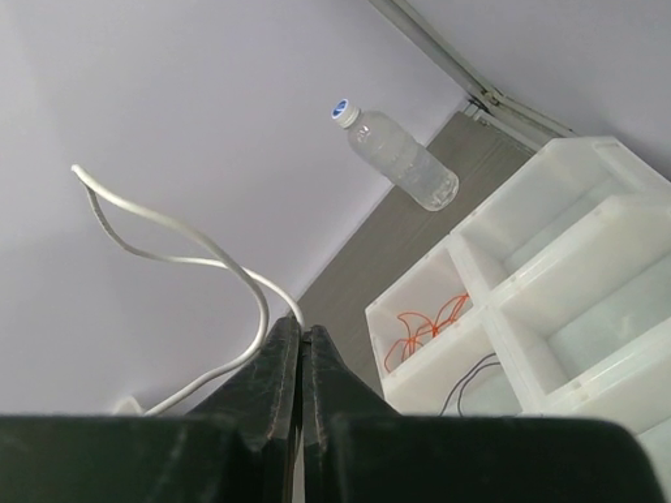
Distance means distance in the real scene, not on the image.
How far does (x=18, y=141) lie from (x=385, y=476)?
2.885 ft

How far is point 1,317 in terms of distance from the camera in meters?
0.880

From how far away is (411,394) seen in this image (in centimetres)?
53.5

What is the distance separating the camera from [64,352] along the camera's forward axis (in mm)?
945

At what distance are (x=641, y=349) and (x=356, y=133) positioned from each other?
42.0cm

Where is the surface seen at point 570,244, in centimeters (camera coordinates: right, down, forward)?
(19.9, -0.6, 44.3)

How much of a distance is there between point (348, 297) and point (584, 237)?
440 mm

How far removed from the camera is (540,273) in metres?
0.453

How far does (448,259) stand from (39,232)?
0.664m

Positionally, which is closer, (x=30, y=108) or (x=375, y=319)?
(x=375, y=319)

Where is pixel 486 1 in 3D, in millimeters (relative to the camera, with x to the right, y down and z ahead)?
(140, -232, 489)

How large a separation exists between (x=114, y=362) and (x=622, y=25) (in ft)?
3.168

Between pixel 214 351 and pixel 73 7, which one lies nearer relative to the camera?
pixel 73 7

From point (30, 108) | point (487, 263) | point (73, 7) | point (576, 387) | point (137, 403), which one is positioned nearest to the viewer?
point (576, 387)

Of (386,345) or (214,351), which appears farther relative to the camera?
(214,351)

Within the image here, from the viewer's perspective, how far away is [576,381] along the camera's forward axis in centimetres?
37.9

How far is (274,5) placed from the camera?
73.9 centimetres

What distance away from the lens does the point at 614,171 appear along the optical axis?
0.500m

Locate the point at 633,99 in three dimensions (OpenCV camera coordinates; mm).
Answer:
(233, -119, 414)

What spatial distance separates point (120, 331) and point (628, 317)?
2.745ft

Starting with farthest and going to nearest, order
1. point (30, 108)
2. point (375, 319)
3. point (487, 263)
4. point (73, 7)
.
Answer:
point (30, 108) → point (73, 7) → point (375, 319) → point (487, 263)

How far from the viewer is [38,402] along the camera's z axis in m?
0.989

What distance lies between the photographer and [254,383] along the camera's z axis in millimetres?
95
